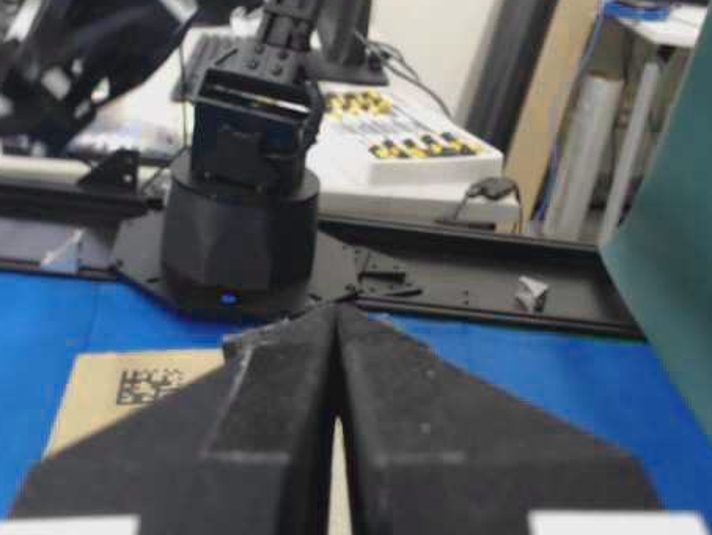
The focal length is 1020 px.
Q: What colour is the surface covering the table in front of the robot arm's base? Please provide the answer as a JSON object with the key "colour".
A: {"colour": "blue"}
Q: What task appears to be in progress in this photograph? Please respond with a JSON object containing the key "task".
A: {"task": "positioning the gripper above a brown item bearing a printed square code, possibly to pick it up"}
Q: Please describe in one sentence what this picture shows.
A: The picture shows a dark gripper extending over a brown item with a printed square code on a workspace, with a black robot arm mounted by a dark rail and assorted equipment in the background.
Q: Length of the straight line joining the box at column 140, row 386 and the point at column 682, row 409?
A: About 46.8 centimeters.
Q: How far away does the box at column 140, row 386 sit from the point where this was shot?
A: About 48.9 centimeters.
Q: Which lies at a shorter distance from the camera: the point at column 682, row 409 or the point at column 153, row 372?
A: The point at column 153, row 372.
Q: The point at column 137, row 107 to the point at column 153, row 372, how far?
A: About 89.7 centimeters.
